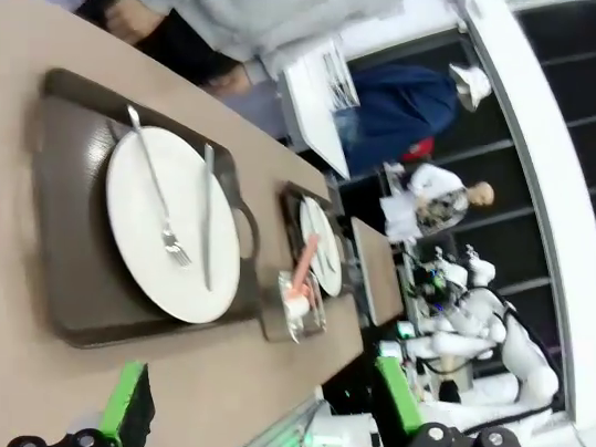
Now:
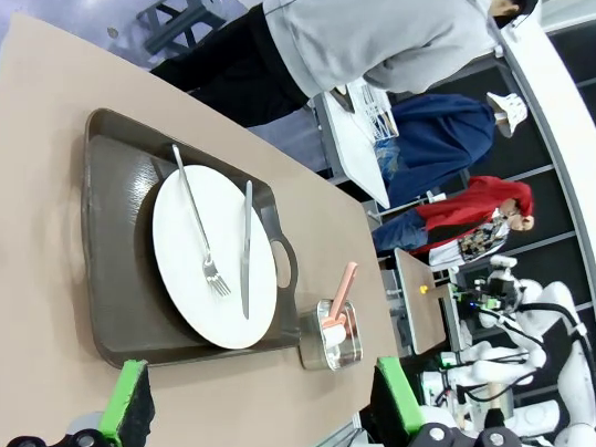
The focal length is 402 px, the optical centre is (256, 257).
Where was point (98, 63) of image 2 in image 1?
[54, 22]
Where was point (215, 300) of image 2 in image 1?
[175, 271]
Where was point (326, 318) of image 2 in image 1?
[289, 289]
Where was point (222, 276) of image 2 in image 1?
[182, 245]
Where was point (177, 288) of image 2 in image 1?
[135, 259]
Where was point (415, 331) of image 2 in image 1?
[373, 302]
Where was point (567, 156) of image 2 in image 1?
[528, 134]
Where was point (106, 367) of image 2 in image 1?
[66, 347]
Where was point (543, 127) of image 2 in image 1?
[504, 104]
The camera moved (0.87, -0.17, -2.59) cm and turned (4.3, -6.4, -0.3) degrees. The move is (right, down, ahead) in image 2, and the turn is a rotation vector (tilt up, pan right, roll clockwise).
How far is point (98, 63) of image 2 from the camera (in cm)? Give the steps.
Same point in image 1: (54, 22)
Lens distortion: too large to triangulate
Depth ≈ 45.6 cm
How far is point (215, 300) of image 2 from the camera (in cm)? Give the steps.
Same point in image 1: (175, 271)
Lens distortion: small
With the camera's turn undone = (175, 271) rotated by (-4.3, 6.4, 0.3) degrees = (220, 301)
Shift in x = 220 − 215 = 5 px, too small to triangulate
Depth ≈ 51.6 cm
